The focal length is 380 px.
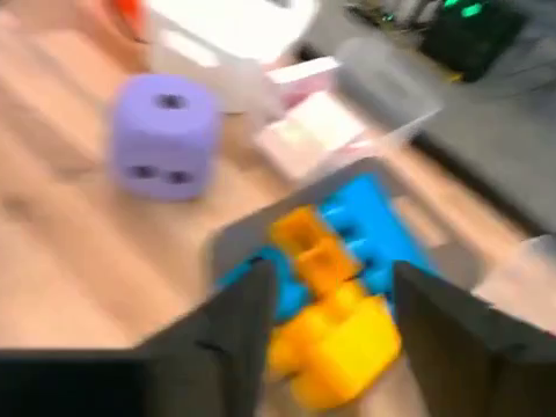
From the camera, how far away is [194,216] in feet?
1.131

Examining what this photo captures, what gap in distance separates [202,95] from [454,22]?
2738 mm

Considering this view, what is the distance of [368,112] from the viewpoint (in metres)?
0.498

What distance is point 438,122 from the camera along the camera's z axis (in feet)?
7.148

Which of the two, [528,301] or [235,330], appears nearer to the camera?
[235,330]

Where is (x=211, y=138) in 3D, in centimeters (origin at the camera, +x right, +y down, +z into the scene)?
(-5.3, -5.6, 30.6)

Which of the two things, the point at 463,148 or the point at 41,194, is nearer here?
the point at 41,194

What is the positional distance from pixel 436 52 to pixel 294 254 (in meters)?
2.814

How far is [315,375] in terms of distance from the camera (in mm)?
235

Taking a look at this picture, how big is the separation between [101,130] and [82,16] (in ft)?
0.627

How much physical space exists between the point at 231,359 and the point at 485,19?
2957mm

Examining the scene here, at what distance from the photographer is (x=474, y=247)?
39.5 centimetres

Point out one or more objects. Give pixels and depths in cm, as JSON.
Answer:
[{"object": "grey bin", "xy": [239, 241], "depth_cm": 34.1}]

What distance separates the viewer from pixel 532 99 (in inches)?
106.75

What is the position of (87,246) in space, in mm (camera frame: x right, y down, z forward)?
(-148, 29, 302)

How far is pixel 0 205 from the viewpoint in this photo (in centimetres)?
30.2

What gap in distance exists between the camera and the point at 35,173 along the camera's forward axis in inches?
12.87

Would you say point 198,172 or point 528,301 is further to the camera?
point 528,301
